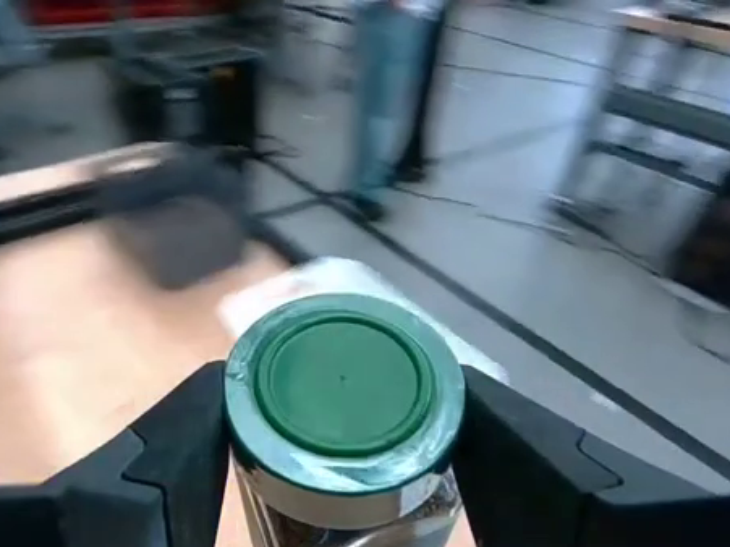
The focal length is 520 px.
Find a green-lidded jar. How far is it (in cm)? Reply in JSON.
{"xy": [345, 385], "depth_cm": 9.3}
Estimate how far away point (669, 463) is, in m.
1.400
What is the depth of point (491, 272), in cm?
209.5
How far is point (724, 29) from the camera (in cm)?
187.5
